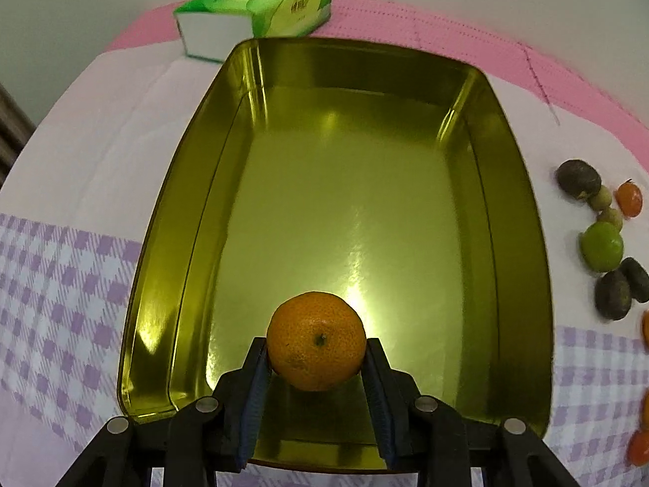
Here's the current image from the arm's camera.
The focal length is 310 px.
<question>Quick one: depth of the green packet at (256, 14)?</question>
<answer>~17.1 cm</answer>
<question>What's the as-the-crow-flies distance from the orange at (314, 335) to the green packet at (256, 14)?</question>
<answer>~23.1 cm</answer>
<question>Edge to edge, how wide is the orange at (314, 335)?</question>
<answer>~3.7 cm</answer>
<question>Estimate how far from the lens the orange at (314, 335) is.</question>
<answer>~10.7 cm</answer>
